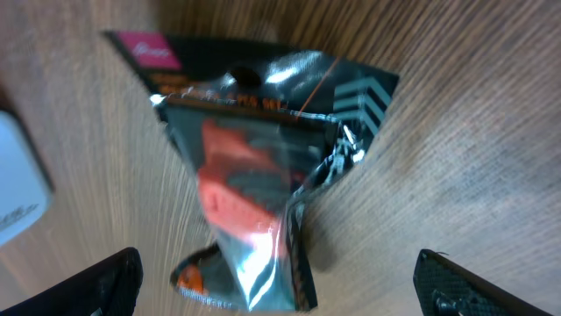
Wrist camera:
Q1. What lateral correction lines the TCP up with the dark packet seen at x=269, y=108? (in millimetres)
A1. left 3

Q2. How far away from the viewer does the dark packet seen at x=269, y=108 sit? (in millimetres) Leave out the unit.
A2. 93

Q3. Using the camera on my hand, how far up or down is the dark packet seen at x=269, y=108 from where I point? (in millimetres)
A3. up 47

